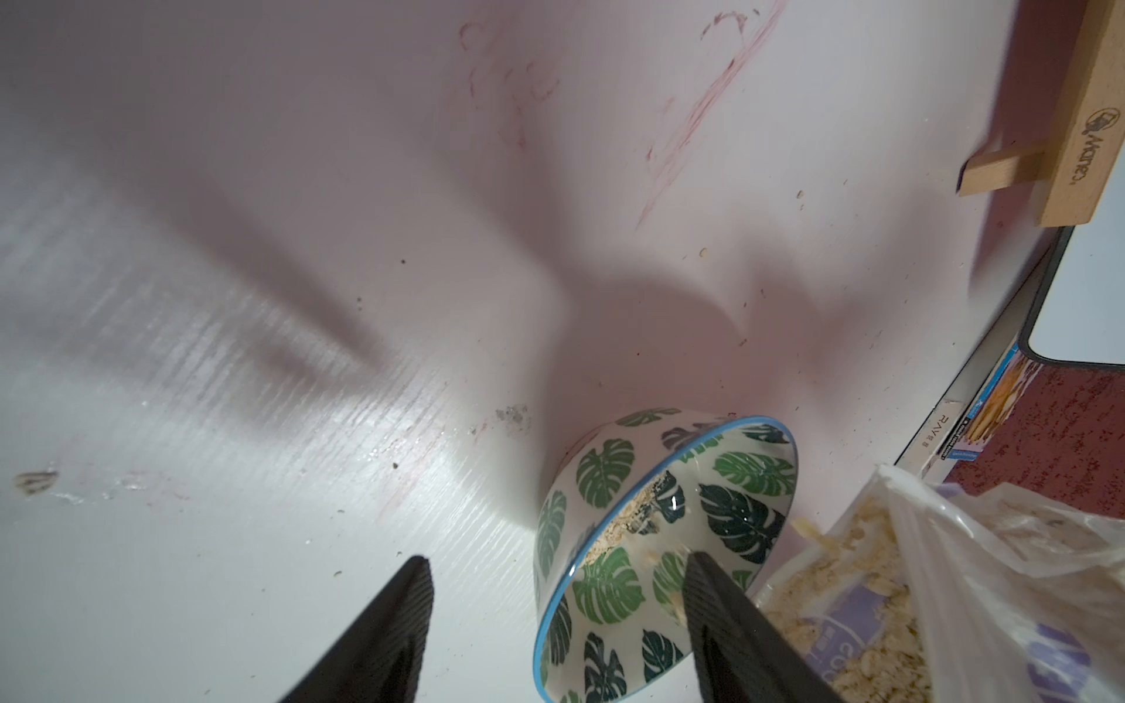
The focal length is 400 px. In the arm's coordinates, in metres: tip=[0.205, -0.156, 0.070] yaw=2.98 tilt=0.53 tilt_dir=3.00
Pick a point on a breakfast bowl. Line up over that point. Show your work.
Breakfast bowl: at (609, 480)
Spot straight below the gripper: (474, 432)
Error right in the image: about 0.027 m
Error up in the image: about 0.001 m
Image right, in the arm's axes = (cos(yaw), sin(yaw)) = (cos(2.98), sin(2.98)) = (-0.987, 0.161)
Image up, in the arm's axes = (-sin(yaw), cos(yaw)) = (-0.161, -0.987)
Move = error right * image right + error up * image up = 0.027 * (-0.987, 0.161) + 0.001 * (-0.161, -0.987) = (-0.027, 0.003) m
Goal = tip + move = (0.205, -0.156) + (-0.027, 0.003) = (0.178, -0.153) m
Distance to move = sqrt((-0.027)^2 + 0.003^2) = 0.027 m
Lined up to begin with (within 0.02 m)? 0.027 >= 0.02, so no
